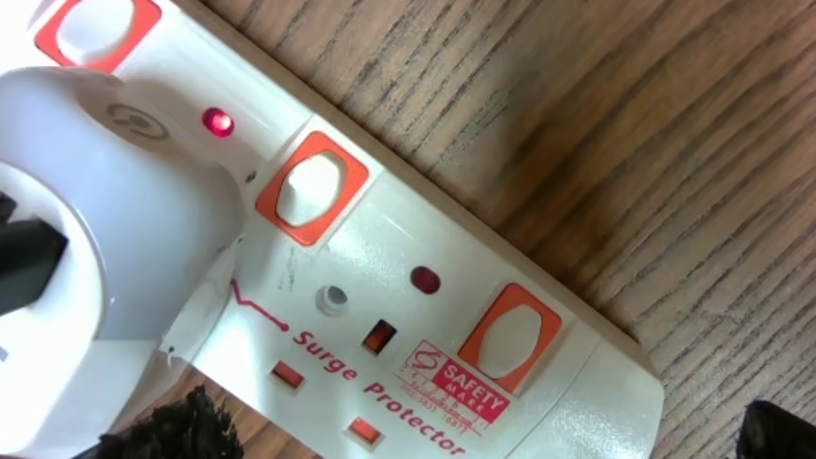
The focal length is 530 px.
**Question:** need to line up on the small red light near x=217, y=120, how much each way
Measure in centimetres. Just the number. Use signs: + is right and up.
**Answer:** (-5.7, 4.7)

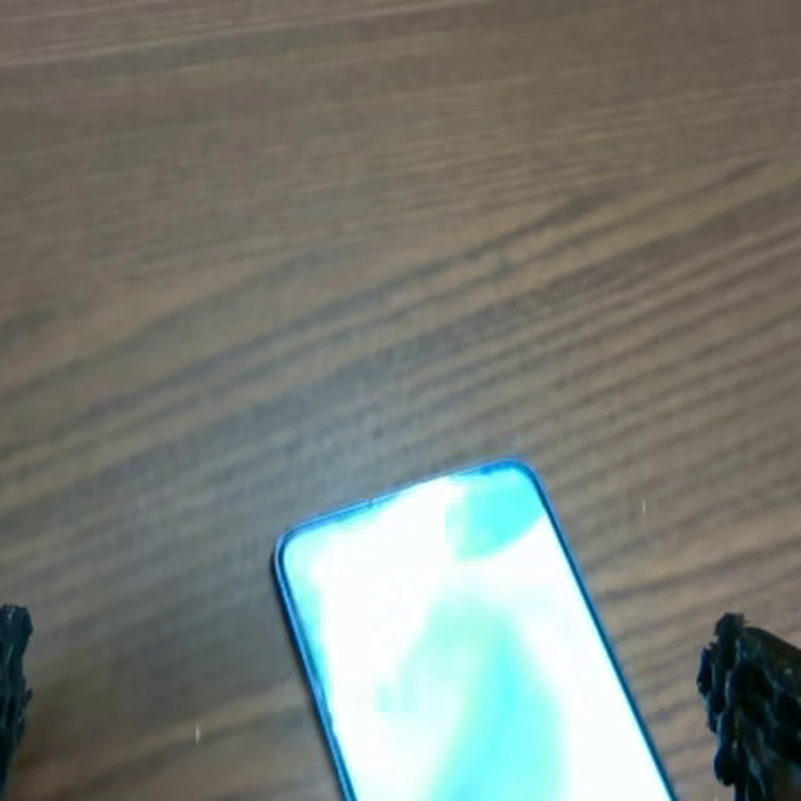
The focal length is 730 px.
**Question:** need to line up on the phone near x=475, y=704, how much each way
Measure in centimetres. Just the number. Positive means right and up.
**Answer:** (2.5, -7.1)

